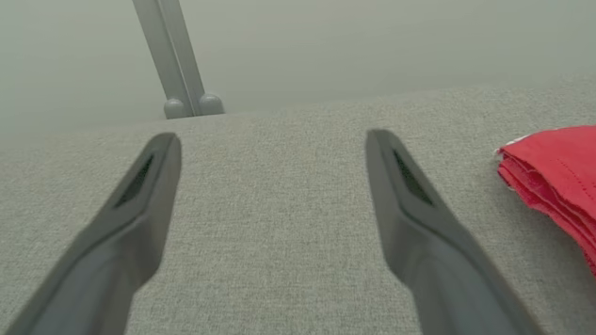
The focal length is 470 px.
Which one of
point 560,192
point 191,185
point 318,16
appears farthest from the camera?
point 318,16

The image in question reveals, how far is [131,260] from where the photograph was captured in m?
0.09

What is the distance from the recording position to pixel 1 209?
14.82 inches

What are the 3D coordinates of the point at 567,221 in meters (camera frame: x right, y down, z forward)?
(0.129, 0.025, 0.239)

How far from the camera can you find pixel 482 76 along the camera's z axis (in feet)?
2.52

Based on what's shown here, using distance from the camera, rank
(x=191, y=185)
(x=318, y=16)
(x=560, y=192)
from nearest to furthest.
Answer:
(x=560, y=192) < (x=191, y=185) < (x=318, y=16)

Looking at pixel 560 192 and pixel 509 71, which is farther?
pixel 509 71

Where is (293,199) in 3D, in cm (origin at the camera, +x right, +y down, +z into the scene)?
(-0.3, 2.2, 33.3)

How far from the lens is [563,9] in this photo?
70.1 centimetres

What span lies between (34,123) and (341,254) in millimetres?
798

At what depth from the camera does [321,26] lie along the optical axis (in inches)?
28.75

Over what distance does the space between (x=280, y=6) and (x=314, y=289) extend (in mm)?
548

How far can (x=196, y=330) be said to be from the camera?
25.8cm

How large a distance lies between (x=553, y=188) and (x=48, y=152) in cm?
43.9

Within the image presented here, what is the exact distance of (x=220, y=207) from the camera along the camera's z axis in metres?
0.34

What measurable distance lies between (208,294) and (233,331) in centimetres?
3.0

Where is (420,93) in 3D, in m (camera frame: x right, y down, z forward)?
(0.119, -0.073, 0.460)

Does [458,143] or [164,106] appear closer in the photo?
[458,143]

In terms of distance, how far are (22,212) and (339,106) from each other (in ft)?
0.96

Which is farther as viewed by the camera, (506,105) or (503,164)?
(506,105)

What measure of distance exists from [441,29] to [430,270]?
716 mm

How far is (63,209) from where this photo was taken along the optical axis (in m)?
0.36

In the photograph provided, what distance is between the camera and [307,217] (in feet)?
1.04
